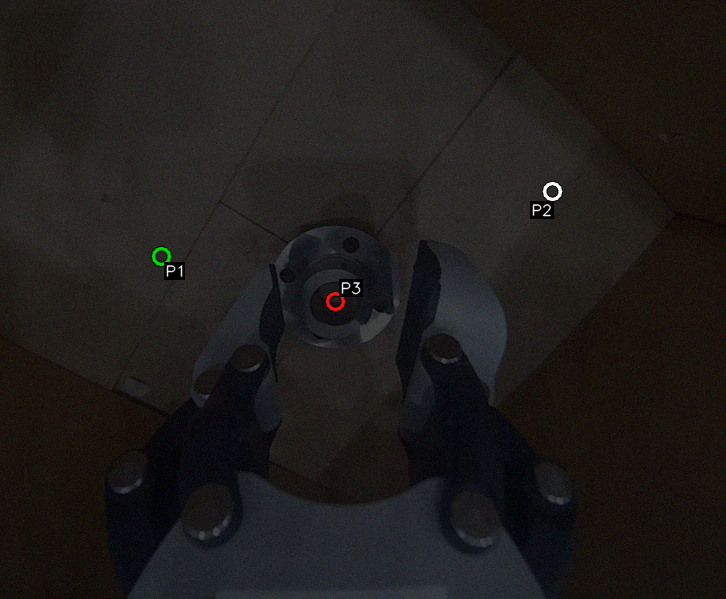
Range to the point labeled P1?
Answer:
0.144 m.
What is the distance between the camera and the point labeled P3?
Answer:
0.159 m.
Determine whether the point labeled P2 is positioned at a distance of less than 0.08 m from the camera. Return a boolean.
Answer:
False
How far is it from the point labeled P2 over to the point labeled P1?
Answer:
0.169 m.
